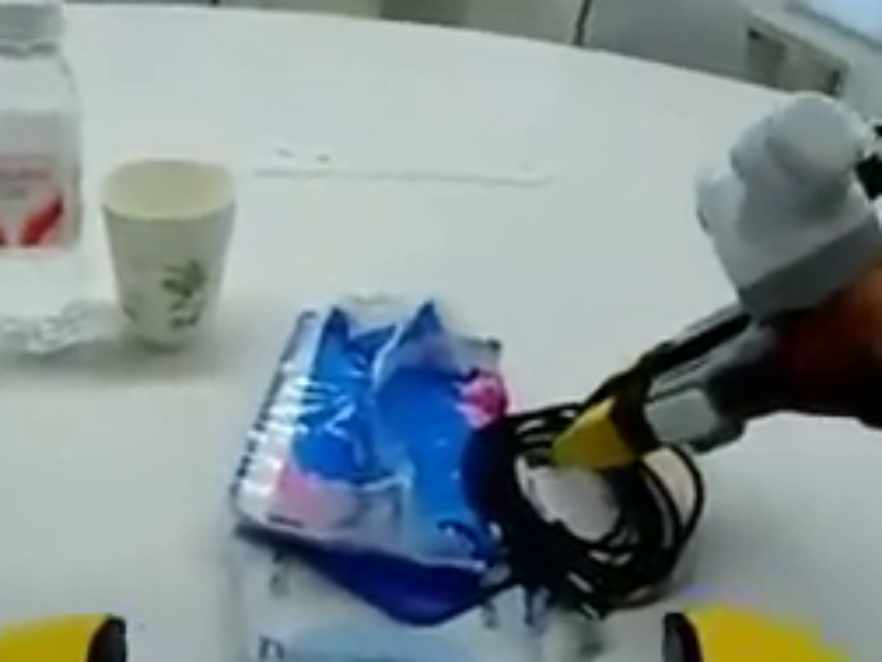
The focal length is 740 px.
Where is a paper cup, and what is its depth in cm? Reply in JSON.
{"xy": [176, 278], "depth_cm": 34.5}
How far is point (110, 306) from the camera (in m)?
0.390
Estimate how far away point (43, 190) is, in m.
0.298
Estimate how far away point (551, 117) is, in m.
0.852
